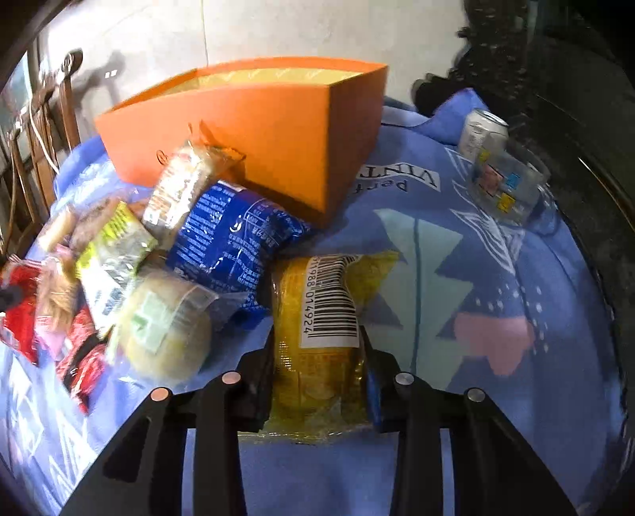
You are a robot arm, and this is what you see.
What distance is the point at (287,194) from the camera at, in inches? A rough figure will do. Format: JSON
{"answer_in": 7}

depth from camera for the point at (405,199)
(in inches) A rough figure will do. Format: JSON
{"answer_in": 8}

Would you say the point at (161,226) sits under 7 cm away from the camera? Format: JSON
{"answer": false}

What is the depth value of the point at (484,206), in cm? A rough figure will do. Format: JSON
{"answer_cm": 22}

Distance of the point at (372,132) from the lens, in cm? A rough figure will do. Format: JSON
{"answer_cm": 25}

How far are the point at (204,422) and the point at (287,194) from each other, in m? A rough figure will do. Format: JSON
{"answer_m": 0.16}

